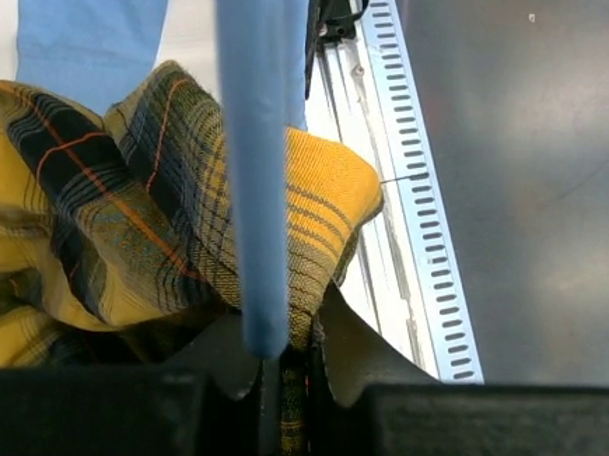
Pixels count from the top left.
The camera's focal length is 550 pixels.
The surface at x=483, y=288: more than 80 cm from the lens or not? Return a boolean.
false
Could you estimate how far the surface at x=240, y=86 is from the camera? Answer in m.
About 0.071 m from the camera.
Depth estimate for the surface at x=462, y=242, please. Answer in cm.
Approximately 49.3 cm.
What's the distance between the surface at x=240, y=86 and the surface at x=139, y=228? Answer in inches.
That's roughly 4.4 in.
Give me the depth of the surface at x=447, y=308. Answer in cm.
I'd estimate 48.1 cm.
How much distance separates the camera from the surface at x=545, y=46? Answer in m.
Approximately 0.545 m.
